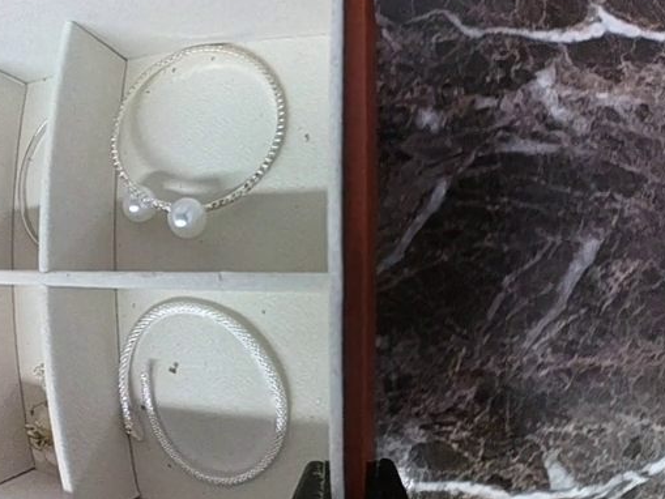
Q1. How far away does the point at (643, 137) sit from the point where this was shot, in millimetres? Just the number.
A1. 125

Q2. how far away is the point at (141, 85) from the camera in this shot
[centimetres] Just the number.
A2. 13.8

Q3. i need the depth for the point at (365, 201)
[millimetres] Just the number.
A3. 79

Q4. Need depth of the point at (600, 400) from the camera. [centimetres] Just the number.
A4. 12.6

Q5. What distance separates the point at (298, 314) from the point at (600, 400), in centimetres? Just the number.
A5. 10.5

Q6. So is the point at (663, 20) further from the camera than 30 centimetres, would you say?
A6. No

